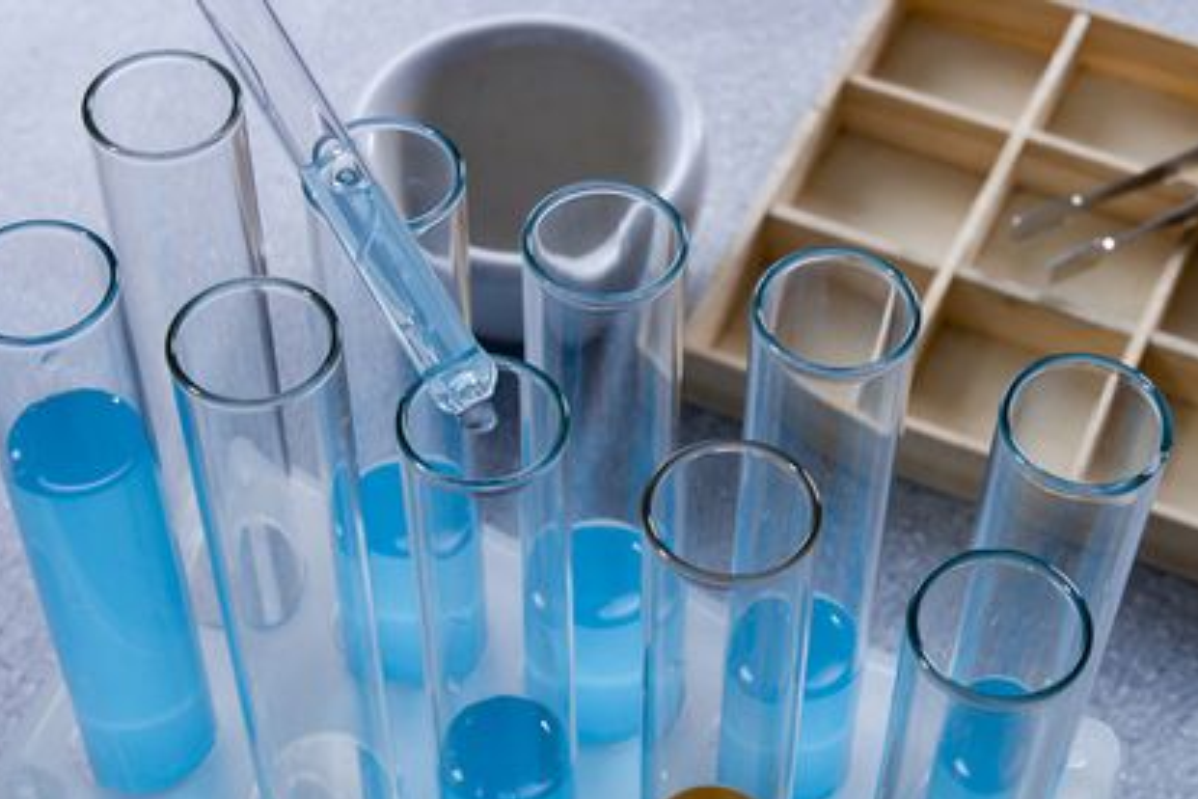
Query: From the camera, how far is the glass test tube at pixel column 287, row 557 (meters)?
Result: The depth is 0.365 m.
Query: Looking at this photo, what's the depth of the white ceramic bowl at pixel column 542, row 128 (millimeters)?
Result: The camera is 513 mm from the white ceramic bowl at pixel column 542, row 128.
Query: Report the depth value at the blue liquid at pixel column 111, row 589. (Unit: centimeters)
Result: Estimated at 36.4 cm.
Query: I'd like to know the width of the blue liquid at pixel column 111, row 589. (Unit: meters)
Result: Approximately 0.014 m.
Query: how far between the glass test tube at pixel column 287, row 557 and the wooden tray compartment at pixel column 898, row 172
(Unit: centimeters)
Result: My estimate is 17.7 cm.
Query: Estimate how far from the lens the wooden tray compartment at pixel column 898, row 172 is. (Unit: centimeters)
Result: Roughly 51.8 cm.
